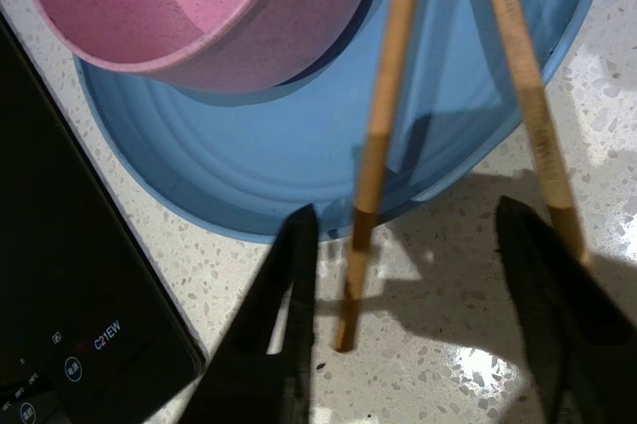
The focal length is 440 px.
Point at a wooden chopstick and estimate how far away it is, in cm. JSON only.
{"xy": [365, 201], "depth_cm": 14.0}
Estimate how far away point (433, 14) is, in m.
0.156
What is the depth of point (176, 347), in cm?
19.9
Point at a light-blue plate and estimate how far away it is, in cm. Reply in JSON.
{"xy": [238, 157], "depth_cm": 18.3}
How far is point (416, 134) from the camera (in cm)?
15.7
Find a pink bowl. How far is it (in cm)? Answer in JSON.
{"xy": [217, 40], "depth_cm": 12.1}
